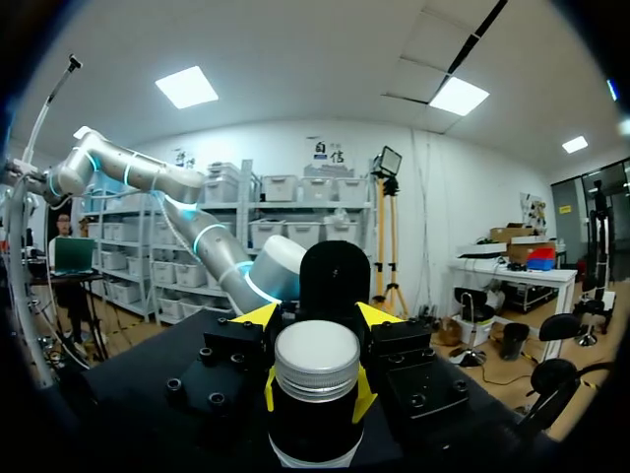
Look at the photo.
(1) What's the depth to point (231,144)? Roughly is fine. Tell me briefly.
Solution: Somewhere near 2.3 meters.
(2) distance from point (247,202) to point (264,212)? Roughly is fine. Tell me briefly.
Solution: Roughly 0.4 meters in a straight line.
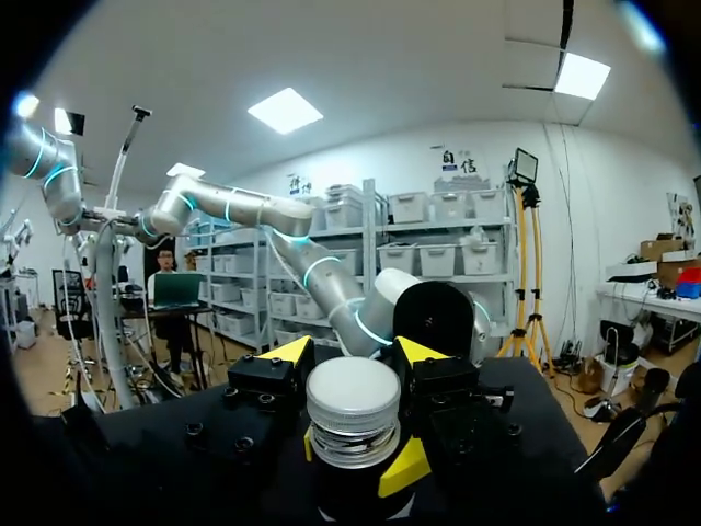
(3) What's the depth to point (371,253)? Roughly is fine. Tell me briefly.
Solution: Somewhere near 1.8 meters.
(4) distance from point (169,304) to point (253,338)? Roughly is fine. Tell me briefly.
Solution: Roughly 1.5 meters in a straight line.
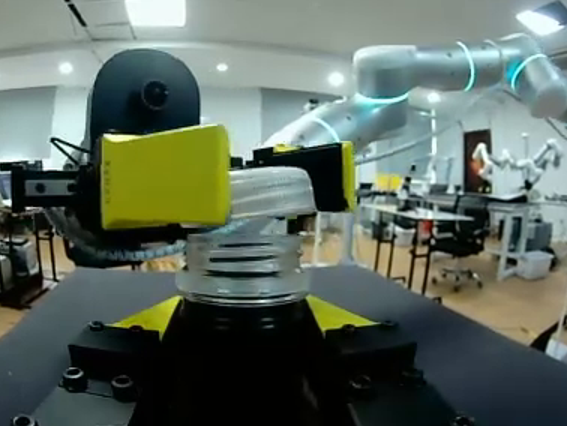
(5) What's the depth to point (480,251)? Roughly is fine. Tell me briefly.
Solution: Somewhere near 2.7 meters.
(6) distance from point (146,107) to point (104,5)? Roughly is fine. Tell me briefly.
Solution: Roughly 2.7 meters in a straight line.
